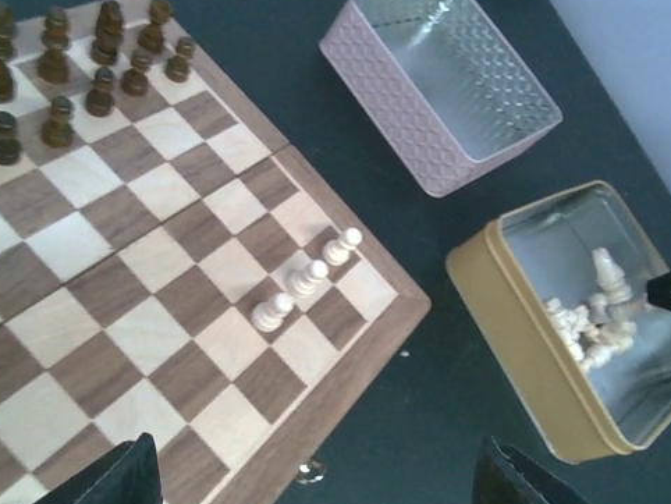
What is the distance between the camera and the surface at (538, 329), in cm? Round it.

37

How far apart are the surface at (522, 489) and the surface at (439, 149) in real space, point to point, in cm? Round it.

38

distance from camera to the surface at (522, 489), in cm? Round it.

7

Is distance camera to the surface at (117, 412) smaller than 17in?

yes

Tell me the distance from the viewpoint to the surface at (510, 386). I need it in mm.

401

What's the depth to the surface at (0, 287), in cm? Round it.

24

